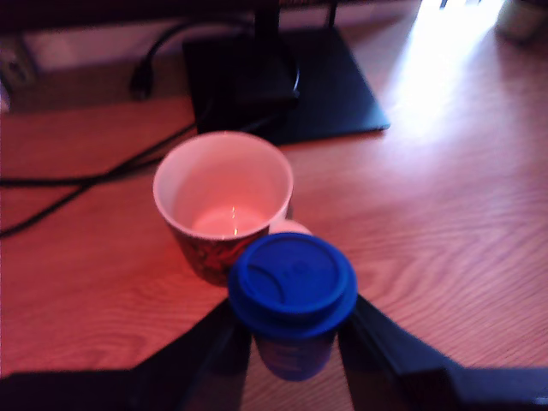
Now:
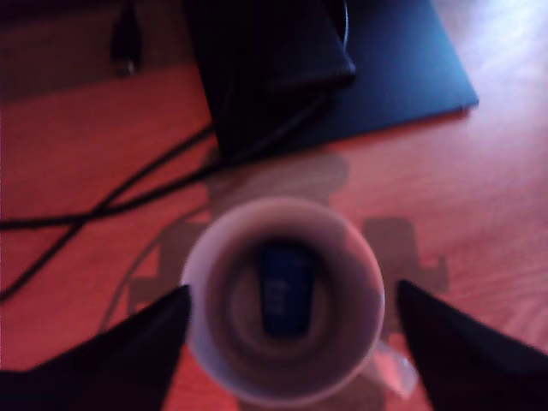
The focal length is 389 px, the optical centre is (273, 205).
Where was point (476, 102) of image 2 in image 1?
[388, 126]
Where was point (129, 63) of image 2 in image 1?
[142, 93]
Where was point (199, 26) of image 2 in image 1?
[194, 72]
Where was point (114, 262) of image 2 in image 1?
[108, 211]
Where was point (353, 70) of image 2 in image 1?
[296, 95]
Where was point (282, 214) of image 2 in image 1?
[231, 149]
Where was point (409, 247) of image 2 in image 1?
[334, 212]
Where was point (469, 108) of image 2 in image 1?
[383, 129]
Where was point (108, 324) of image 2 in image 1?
[96, 251]
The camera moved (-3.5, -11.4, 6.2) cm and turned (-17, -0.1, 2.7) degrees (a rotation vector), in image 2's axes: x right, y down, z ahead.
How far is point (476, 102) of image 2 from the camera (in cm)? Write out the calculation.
In image 1: (388, 126)
Lens distortion: small
Without the rotation = (388, 126) rotated by (17, 0.1, -2.7) degrees = (395, -12)
Parallax in y = -12 − 102 = -114 px
Pixels from centre = -12 − 205 = -217 px
Depth = (focal length × move down − pixels from centre × move ahead) / parallax = (389 × (-11.4) − (-217) × 6.2) / (-114) = (-4434.6 − (-1345.4)) / (-114) = -3089.2 / (-114) = 27.1 cm
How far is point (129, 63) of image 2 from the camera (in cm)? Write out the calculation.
In image 1: (142, 93)
Lens distortion: small
Without the rotation = (142, 93) rotated by (17, 0.1, -2.7) degrees = (115, -40)
Parallax in y = -40 − 63 = -103 px
Pixels from centre = -40 − 205 = -245 px
Depth = (focal length × move down − pixels from centre × move ahead) / parallax = (389 × (-11.4) − (-245) × 6.2) / (-103) = (-4434.6 − (-1519)) / (-103) = -2915.6 / (-103) = 28.3 cm
